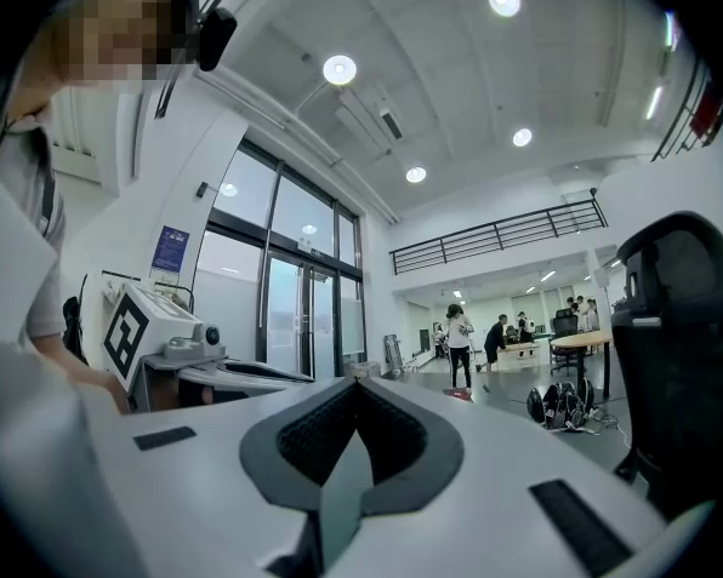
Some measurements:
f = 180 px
**Question:** Please compare the surface at x=362, y=370 and the surface at x=388, y=173 and say which is nearer to the camera.
**Answer:** the surface at x=362, y=370

**Question:** Ranking the surface at x=267, y=355 and the surface at x=314, y=210 by distance from the camera, which comes out farther?
**Answer:** the surface at x=314, y=210

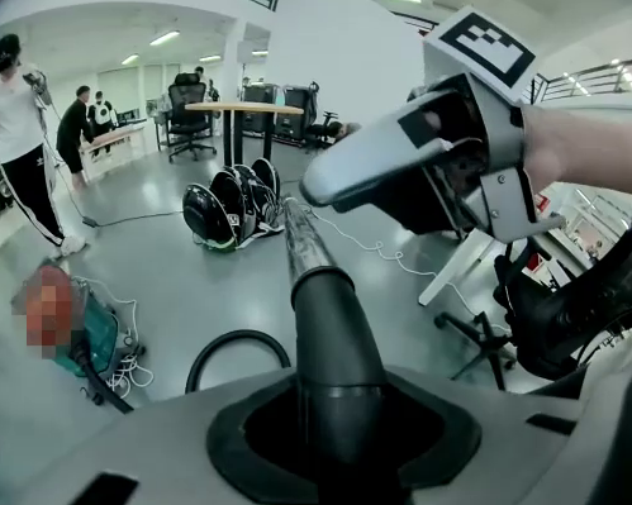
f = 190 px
**Question:** Please compare the surface at x=337, y=104 and the surface at x=400, y=276 and say which is nearer to the camera.
**Answer:** the surface at x=400, y=276

**Question:** Ranking the surface at x=280, y=109 and the surface at x=374, y=315 by distance from the camera, which comes out farther?
**Answer:** the surface at x=280, y=109

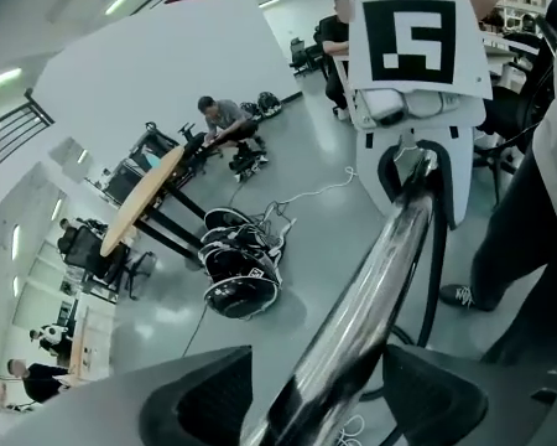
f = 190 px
**Question:** Please compare the surface at x=322, y=97 and the surface at x=421, y=125 and say which is nearer to the camera.
**Answer:** the surface at x=421, y=125

**Question:** Ranking the surface at x=477, y=238 and the surface at x=255, y=93 by distance from the camera, which comes out farther?
**Answer:** the surface at x=255, y=93

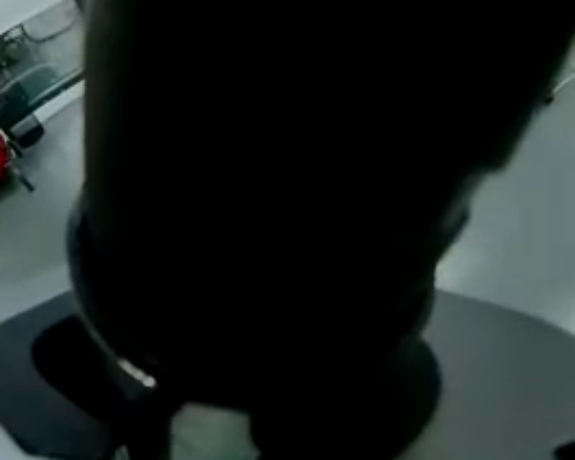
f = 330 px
**Question:** Please compare the surface at x=66, y=146 and the surface at x=24, y=226 and say which is nearer to the camera.
**Answer:** the surface at x=24, y=226

**Question:** Ranking the surface at x=480, y=278 and the surface at x=7, y=40 by distance from the camera, which comes out farther?
**Answer:** the surface at x=7, y=40

